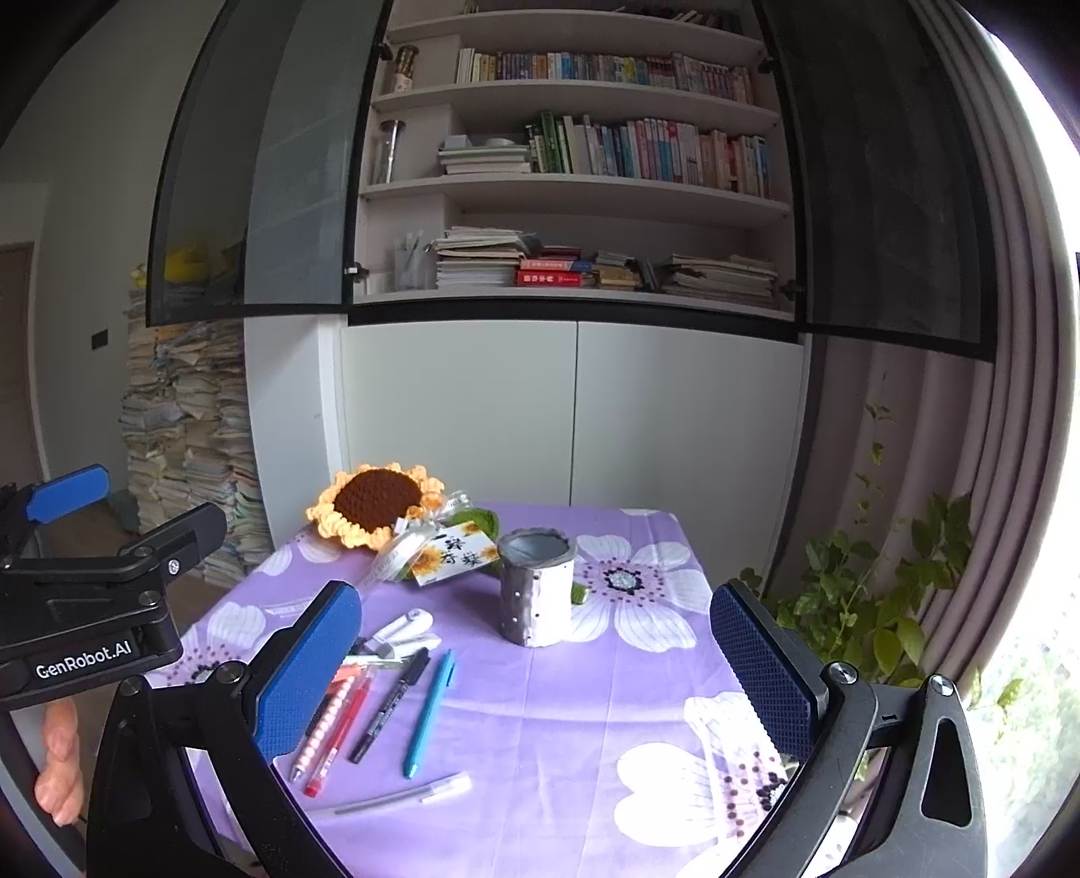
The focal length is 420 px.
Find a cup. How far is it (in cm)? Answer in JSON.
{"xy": [537, 585], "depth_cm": 35.3}
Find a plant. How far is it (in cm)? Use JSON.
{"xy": [871, 602], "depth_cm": 47.5}
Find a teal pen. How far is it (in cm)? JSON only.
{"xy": [429, 713], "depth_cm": 28.1}
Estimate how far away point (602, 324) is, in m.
0.791
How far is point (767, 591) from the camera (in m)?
0.986
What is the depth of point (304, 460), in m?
0.855
